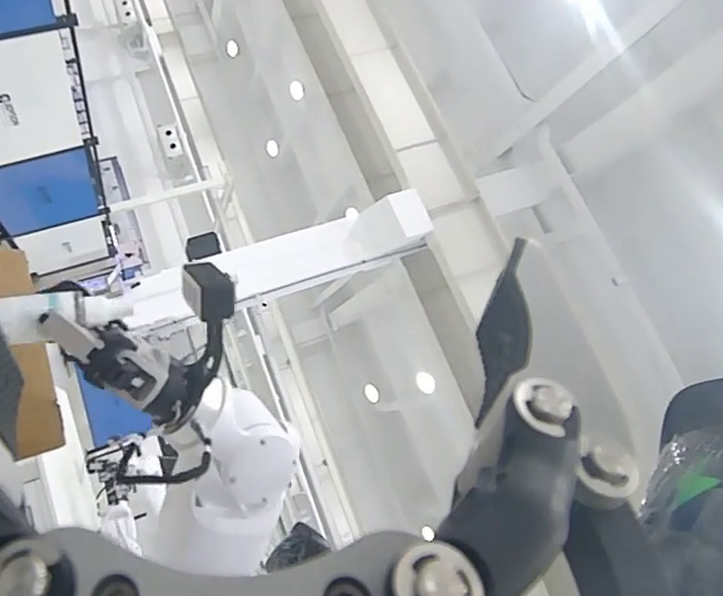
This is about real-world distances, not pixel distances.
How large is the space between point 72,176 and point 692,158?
458.7cm

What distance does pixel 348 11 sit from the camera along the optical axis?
5521mm

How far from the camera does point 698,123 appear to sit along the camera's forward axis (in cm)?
426.3

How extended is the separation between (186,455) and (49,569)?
47.8cm

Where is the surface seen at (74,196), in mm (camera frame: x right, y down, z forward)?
(-2357, -814, 4217)

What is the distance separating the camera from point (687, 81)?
13.727 feet

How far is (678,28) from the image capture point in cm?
412.6

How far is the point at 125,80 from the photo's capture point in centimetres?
649.9

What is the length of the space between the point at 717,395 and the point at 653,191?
463.0cm

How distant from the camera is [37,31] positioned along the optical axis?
8.373ft

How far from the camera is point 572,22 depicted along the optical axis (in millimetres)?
4539

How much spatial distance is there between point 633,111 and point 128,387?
15.983ft

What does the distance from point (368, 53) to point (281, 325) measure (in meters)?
3.679

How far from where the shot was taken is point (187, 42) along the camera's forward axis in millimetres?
7142

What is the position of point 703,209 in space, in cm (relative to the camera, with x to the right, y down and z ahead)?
(242.6, -65.1, 447.4)

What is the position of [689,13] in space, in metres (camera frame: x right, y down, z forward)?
(2.252, -1.947, 4.022)

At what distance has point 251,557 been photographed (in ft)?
1.844
